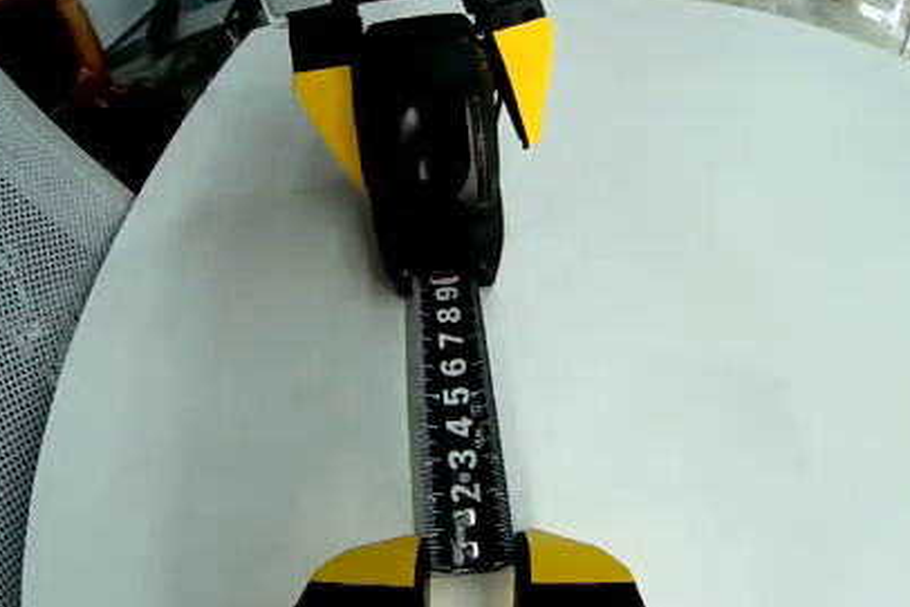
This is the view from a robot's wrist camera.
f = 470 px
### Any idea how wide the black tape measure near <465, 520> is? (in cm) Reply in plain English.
Width-wise, the black tape measure near <465, 520> comes in at 2.4 centimeters.

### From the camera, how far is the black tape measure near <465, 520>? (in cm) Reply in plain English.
The camera sees the black tape measure near <465, 520> at a depth of 11.7 centimeters.

